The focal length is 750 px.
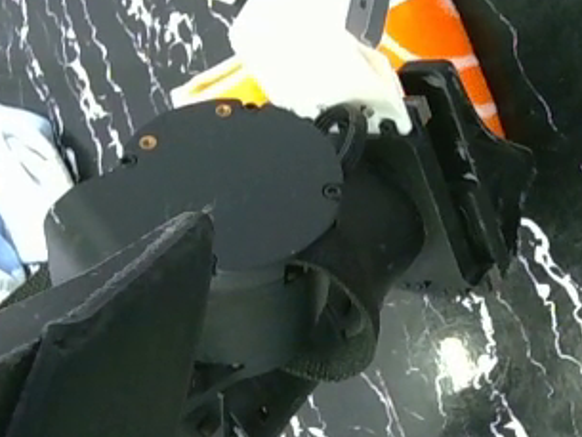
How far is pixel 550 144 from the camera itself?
0.362m

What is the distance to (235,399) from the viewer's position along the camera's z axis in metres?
0.235

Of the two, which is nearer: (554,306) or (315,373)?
(315,373)

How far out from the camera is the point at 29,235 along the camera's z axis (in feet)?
2.365

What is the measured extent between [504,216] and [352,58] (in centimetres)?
11.6

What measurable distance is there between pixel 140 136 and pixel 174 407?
0.261 ft

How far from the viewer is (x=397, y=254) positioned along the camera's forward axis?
0.272 metres

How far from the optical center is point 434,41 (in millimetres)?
377

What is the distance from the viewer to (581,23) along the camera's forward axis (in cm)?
34.2

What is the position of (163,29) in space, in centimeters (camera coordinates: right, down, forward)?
(-9.6, -14.3, 57.4)

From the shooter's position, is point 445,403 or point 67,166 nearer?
point 445,403

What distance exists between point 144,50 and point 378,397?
0.319 m

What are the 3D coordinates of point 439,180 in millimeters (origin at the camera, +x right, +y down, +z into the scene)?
(55, -14, 273)

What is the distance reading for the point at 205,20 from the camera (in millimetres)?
539

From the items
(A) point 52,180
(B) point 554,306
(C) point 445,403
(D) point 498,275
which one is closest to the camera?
(D) point 498,275

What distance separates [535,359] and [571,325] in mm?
30

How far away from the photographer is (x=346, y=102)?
0.261m

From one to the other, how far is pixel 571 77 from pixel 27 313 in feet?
1.020

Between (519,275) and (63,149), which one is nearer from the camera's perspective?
(519,275)

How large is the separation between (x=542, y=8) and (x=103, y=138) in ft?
1.320

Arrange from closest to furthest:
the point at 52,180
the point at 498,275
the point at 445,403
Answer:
the point at 498,275 < the point at 445,403 < the point at 52,180

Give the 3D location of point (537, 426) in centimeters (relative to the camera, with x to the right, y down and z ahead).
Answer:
(12.9, 10.9, 38.9)

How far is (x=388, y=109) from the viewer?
0.842 ft
